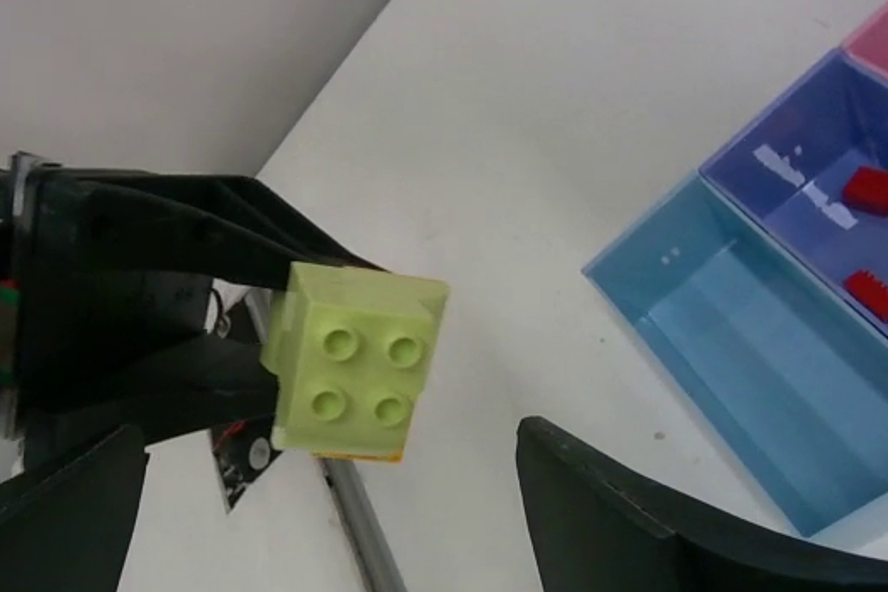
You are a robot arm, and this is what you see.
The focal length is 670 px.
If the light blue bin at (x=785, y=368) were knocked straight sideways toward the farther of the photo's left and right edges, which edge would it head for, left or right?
left
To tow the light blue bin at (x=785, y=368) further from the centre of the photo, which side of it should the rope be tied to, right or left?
right
